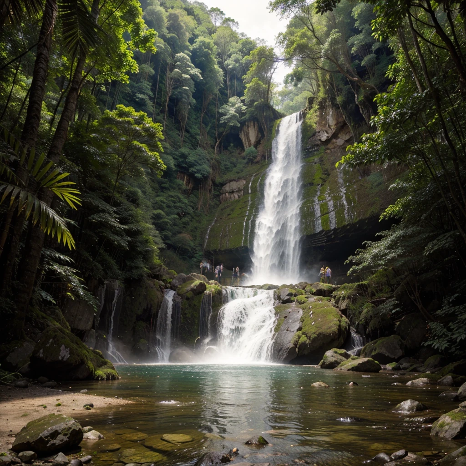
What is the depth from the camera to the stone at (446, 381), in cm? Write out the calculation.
Edge pixels: (437, 381), (454, 381)
True size across the view ~ 33.2 cm
Apparent size = 454 - 437 = 17 px
Focal length ~ 310 px
Depth = focal length * true size / apparent size = 310 * 33.2 / 17 = 605.4 cm
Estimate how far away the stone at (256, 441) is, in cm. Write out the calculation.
Edge pixels: (246, 440), (268, 443)
True size across the view ~ 21.3 cm
Apparent size = sqrt((268 - 246)**2 + (443 - 440)**2) = 22 px
Depth = focal length * true size / apparent size = 310 * 21.3 / 22 = 300.1 cm
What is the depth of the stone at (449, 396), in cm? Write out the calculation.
Edge pixels: (438, 395), (457, 397)
True size across the view ~ 29.8 cm
Apparent size = sqrt((457 - 438)**2 + (397 - 395)**2) = 19 px
Depth = focal length * true size / apparent size = 310 * 29.8 / 19 = 486.2 cm
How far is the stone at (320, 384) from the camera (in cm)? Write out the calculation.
Edge pixels: (310, 384), (328, 385)
True size across the view ~ 38.2 cm
Apparent size = sqrt((328 - 310)**2 + (385 - 384)**2) = 18 px
Depth = focal length * true size / apparent size = 310 * 38.2 / 18 = 657.9 cm
